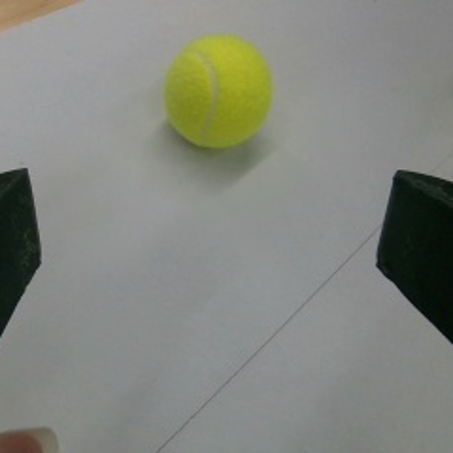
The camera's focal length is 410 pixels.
Give me the width of the tennis ball at pixel [218, 93], please.
A. 6.1 cm B. 11.2 cm
-> A.
